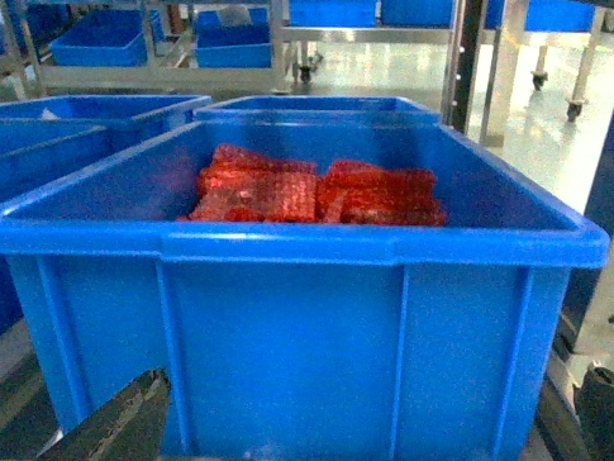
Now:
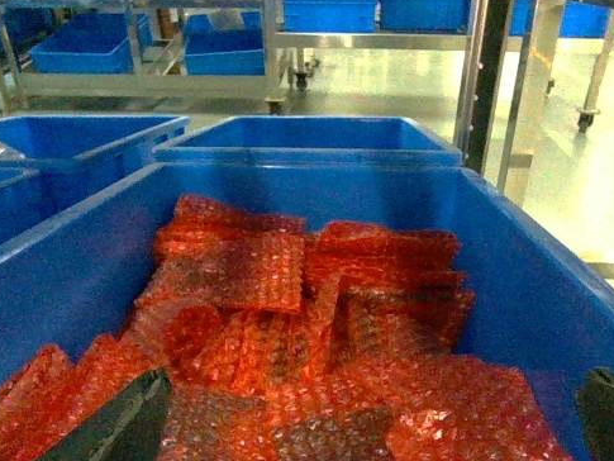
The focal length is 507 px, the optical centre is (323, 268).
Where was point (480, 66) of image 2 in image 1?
[461, 50]
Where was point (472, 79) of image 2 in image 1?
[455, 60]
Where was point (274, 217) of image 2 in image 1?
[291, 161]
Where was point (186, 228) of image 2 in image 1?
[223, 169]
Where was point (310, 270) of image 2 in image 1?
[321, 197]
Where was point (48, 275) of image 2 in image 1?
[140, 180]
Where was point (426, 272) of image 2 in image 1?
[409, 199]
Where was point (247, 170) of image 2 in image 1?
[269, 127]
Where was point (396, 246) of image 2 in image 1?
[386, 180]
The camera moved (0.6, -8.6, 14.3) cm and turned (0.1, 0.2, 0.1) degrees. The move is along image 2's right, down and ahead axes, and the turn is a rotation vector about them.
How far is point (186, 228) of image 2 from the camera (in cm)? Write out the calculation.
Match in image 1: (223, 169)
Lens distortion: small
Corrected for the turn = (223, 169) rotated by (-0.1, -0.2, -0.1) degrees = (221, 170)
Disparity in y = 170 - 228 = -58 px
Pixels from centre = 170 - 268 = -98 px
Depth = (focal length * move down - pixels from centre * move ahead) / disparity = (507 * (-8.6) - (-98) * 14.3) / (-58) = (-4360.2 - (-1401.4)) / (-58) = -2958.8 / (-58) = 51.0 cm
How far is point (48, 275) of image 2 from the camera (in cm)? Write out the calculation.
Match in image 1: (140, 180)
Lens distortion: small
Corrected for the turn = (140, 180) rotated by (-0.1, -0.2, -0.1) degrees = (138, 181)
Disparity in y = 181 - 275 = -94 px
Pixels from centre = 181 - 268 = -87 px
Depth = (focal length * move down - pixels from centre * move ahead) / disparity = (507 * (-8.6) - (-87) * 14.3) / (-94) = (-4360.2 - (-1244.1)) / (-94) = -3116.1 / (-94) = 33.1 cm
